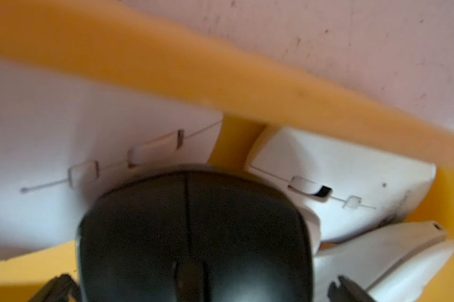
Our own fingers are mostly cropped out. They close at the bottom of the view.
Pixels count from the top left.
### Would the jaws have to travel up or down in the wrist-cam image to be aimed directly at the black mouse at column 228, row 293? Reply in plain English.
Per the wrist feed, pointing the jaws at the black mouse needs a move up.

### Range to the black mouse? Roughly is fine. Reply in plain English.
The camera sees the black mouse at a depth of 8 cm.

